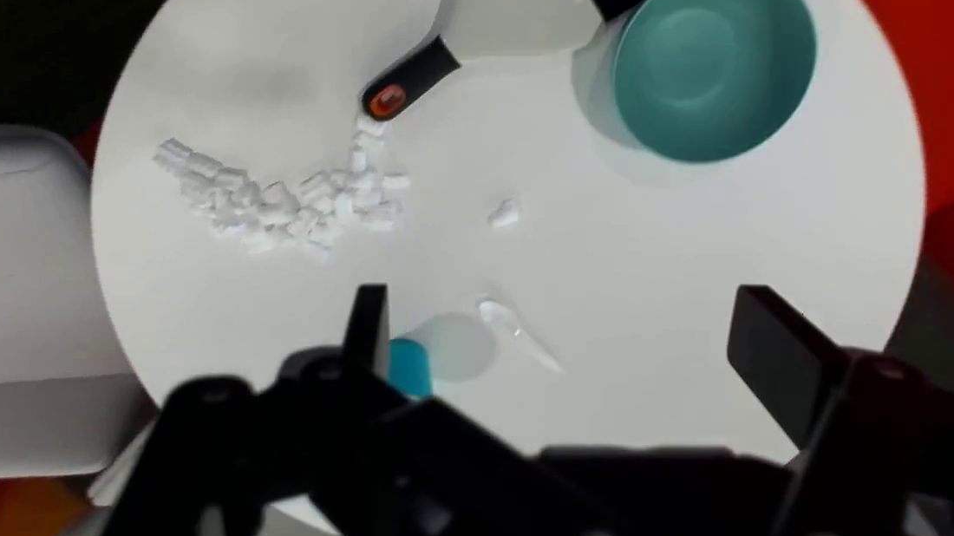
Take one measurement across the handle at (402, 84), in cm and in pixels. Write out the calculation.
Real size ≈ 9.9 cm
Opposite edges: (366, 113), (448, 49)
Size in the image = √((448 - 366)² + (113 - 49)²) = 104 px
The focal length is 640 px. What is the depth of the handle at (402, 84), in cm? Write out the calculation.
Depth = focal length × real size / size in the image = 640 × 9.9 / 104 = 60.9 cm
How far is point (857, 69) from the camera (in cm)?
61.9
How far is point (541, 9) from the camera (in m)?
0.569
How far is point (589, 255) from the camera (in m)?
0.702
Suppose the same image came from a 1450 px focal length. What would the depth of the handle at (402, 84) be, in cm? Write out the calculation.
Depth = focal length × real size / size in the image = 1450 × 9.9 / 104 = 138.0 cm
